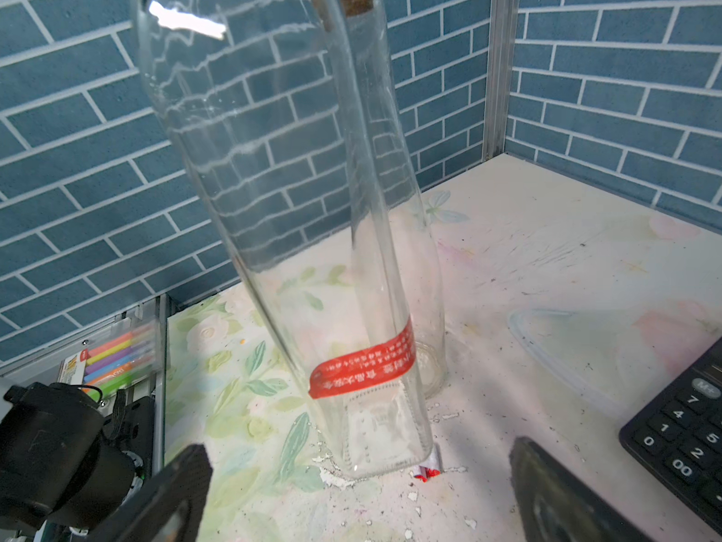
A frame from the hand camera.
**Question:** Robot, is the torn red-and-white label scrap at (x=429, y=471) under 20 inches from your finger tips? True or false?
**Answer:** True.

